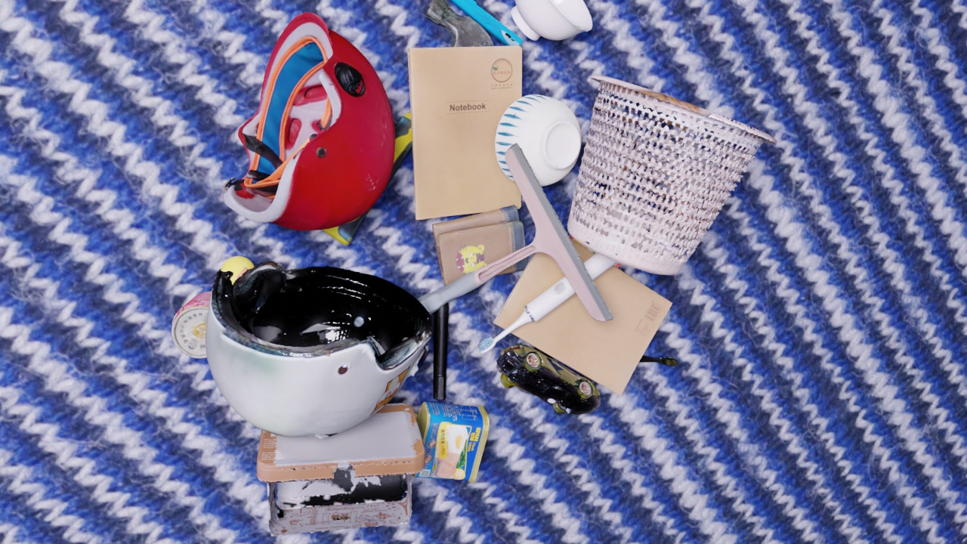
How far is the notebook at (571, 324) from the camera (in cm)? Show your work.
Edge pixels: (521, 276), (647, 348)
True span parallel to the image plane ≈ 19.6 cm
Apparent span = √((647 − 521)² + (348 − 276)²) = 145 px
Focal length ≈ 690 px
Distance from the camera = focal length × true span / apparent span = 690 × 19.6 / 145 = 93.3 cm
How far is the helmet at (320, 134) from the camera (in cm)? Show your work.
Edge pixels: (309, 12), (309, 230)
True span parallel to the image plane ≈ 24.6 cm
Apparent span = 230 − 12 = 218 px
Distance from the camera = focal length × true span / apparent span = 690 × 24.6 / 218 = 77.9 cm
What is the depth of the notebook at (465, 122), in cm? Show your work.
Edge pixels: (465, 47), (468, 214)
True span parallel to the image plane ≈ 21.0 cm
Apparent span = √((468 − 465)² + (214 − 47)²) = 167 px
Distance from the camera = focal length × true span / apparent span = 690 × 21.0 / 167 = 86.8 cm
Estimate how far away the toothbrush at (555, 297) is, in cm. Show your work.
Edge pixels: (479, 350), (608, 257)
True span parallel to the image plane ≈ 20.7 cm
Apparent span = √((608 − 479)² + (350 − 257)²) = 159 px
Distance from the camera = focal length × true span / apparent span = 690 × 20.7 / 159 = 89.8 cm
